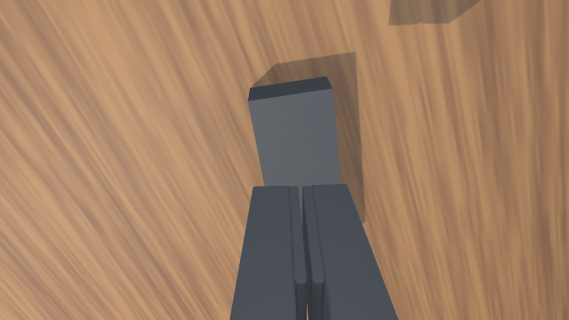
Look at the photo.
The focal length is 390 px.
(1) Give me the range from the camera to the block near (296, 133). (in inches) Round it. Format: JSON
Solution: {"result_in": 7}
(2) Depth reading at point (329, 50)? (in inches) Round it. Format: JSON
Solution: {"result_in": 7}
(3) What's nearer the camera in this picture, point (515, 44) or point (403, 225)? Format: JSON
Solution: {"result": "point (515, 44)"}
(4) Please determine whether point (545, 192) is closer to the camera than point (48, 93). Format: JSON
Solution: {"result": false}
(5) Depth to point (9, 155), please. (in inches) Round it. Format: JSON
Solution: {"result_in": 7}
(6) Could you work out the distance between point (545, 192) and the block near (296, 133)? (in inches) Round it. Format: JSON
Solution: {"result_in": 6}
(7) What distance is point (558, 50) from the camera at? (in inches) Round it. Format: JSON
Solution: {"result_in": 7}
(8) What's the spatial distance between point (558, 50) and point (9, 155)? (in inches) Round it. Format: JSON
Solution: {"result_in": 10}
